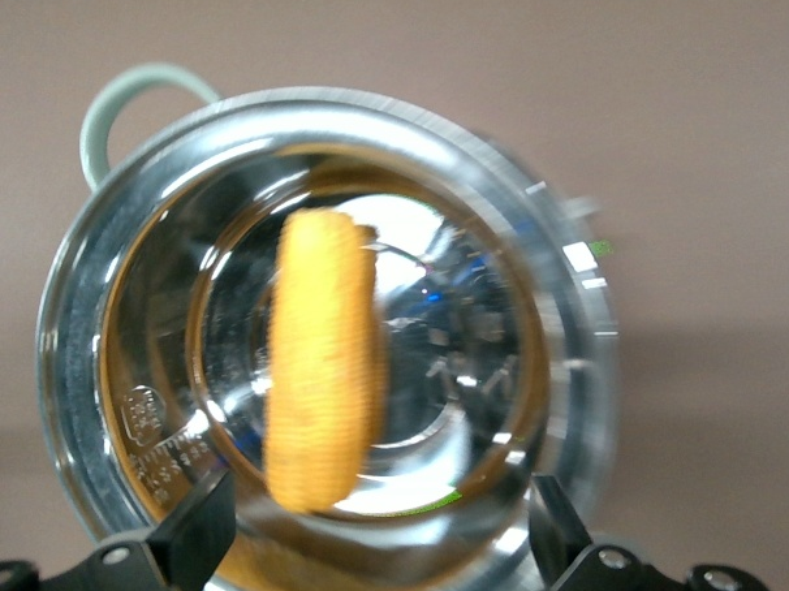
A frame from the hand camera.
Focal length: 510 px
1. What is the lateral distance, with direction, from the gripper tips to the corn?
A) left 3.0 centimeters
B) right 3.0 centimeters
A
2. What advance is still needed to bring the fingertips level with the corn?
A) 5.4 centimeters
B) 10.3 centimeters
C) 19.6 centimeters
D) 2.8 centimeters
A
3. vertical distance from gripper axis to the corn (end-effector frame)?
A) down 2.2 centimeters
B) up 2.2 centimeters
B
